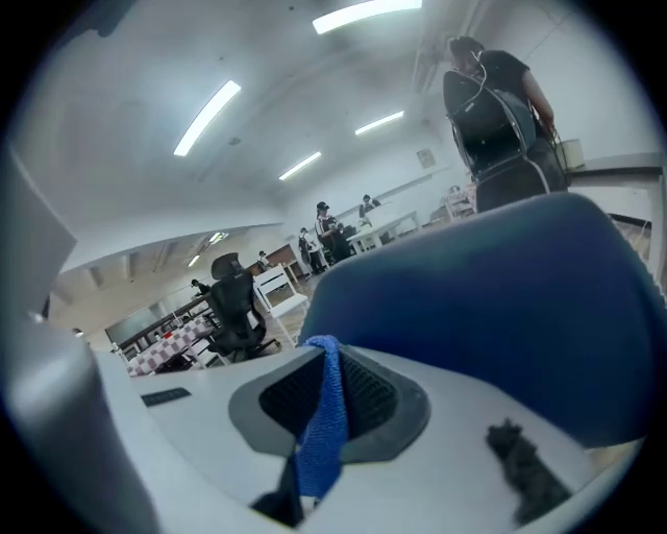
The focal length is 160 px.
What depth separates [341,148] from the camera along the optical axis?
4.20 m

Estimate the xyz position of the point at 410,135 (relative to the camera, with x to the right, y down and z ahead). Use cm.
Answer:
(230.0, -415.2, 372.7)

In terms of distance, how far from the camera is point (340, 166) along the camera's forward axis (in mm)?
4529

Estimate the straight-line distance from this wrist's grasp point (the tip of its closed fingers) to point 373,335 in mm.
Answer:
36

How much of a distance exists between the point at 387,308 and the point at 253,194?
17.703ft

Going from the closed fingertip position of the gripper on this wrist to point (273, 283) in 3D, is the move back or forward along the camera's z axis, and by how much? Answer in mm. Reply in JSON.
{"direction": "forward", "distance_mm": 1723}

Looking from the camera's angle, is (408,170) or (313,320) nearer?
(313,320)

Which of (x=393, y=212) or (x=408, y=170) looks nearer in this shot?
(x=393, y=212)

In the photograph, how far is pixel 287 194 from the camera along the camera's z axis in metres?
5.17

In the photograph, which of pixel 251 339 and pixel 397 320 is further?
pixel 251 339

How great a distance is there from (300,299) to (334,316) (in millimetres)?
1563

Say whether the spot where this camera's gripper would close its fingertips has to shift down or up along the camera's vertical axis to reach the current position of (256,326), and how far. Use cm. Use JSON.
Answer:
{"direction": "down", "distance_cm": 50.5}

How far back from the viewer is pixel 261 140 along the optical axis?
266.4cm

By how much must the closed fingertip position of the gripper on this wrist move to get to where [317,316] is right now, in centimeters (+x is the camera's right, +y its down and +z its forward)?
(-1.1, -0.6, 4.4)

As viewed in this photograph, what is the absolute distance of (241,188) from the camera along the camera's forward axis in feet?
12.56

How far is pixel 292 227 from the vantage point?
18.164ft

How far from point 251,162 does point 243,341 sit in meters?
4.04

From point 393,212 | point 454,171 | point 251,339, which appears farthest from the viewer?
point 454,171

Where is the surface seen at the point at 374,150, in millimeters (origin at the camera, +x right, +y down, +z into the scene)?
(1205, -3682, 4149)

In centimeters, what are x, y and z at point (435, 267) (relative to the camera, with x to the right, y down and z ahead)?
(6.4, -0.1, 9.2)

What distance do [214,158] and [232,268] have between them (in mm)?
3086

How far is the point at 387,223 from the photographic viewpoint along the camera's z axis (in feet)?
5.59

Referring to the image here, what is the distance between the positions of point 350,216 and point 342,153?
6.862 ft

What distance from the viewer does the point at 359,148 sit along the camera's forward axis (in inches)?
166.17

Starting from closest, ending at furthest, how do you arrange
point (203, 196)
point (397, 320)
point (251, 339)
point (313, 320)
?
point (397, 320), point (313, 320), point (251, 339), point (203, 196)

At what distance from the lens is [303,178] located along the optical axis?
4877 mm

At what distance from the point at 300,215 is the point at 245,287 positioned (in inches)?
177.17
